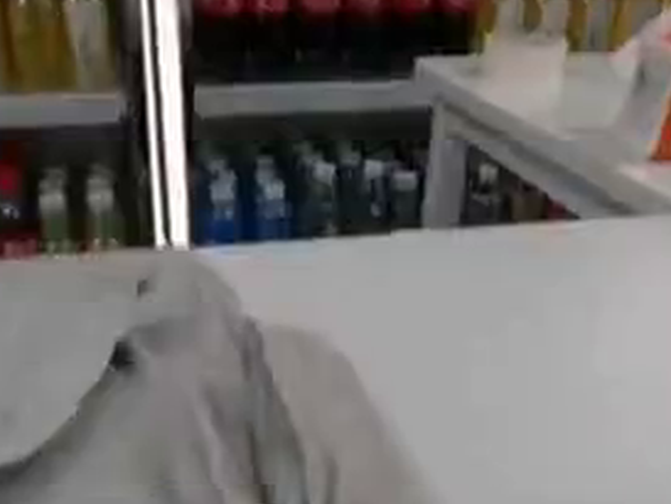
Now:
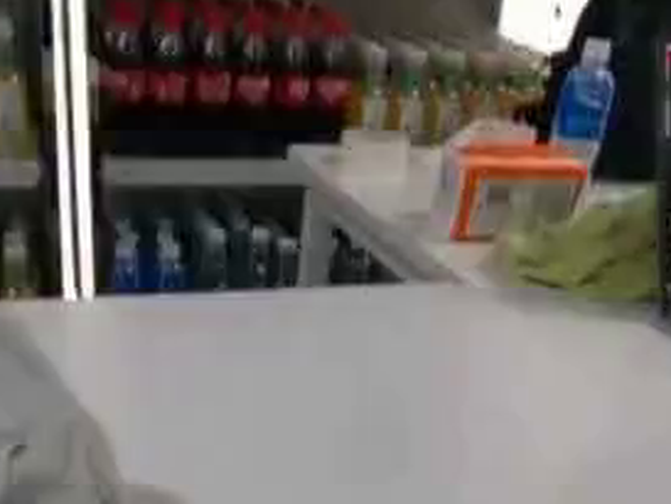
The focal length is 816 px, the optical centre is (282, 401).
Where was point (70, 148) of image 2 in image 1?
[157, 76]
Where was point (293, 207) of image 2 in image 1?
[409, 136]
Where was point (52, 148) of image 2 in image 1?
[138, 77]
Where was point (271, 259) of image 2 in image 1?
[387, 197]
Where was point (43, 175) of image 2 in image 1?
[128, 109]
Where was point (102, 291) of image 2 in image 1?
[196, 240]
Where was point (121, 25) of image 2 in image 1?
out of view
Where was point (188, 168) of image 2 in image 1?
[293, 93]
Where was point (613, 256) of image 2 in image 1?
out of view
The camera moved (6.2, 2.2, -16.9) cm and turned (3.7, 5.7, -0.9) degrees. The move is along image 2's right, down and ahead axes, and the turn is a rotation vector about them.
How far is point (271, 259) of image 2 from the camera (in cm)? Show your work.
Same point in image 1: (387, 197)
Lens distortion: small
Without the rotation = (387, 197) rotated by (-3.7, -5.7, 0.9) degrees = (307, 255)
Parallax in x = 307 - 271 = 36 px
Pixels from centre = 307 - 282 = 25 px
Depth = (focal length * move right - pixels from centre * move ahead) / parallax = (816 * 6.2 - 25 * (-16.9)) / 36 = (5059.2 - (-422.5)) / 36 = 5481.7 / 36 = 152.3 cm
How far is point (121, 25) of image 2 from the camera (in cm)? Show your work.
Same point in image 1: out of view, so can't triangulate
Estimated depth: about 127.7 cm
